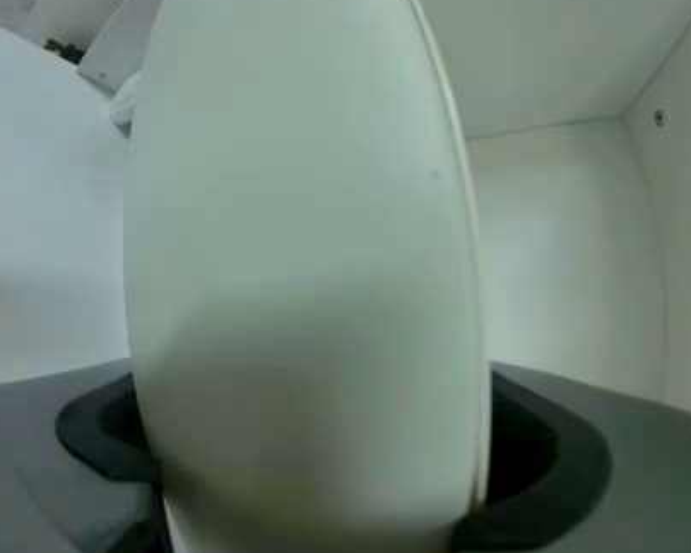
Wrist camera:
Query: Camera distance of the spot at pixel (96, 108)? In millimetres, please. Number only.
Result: 324
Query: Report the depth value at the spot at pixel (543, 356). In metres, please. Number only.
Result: 0.226
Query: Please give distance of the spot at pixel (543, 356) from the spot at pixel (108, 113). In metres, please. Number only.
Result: 0.833
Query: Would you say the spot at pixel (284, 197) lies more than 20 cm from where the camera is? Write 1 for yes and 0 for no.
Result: 0
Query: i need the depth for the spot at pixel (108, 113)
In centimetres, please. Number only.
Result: 35.3
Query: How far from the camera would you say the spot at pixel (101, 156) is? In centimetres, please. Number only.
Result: 36.3
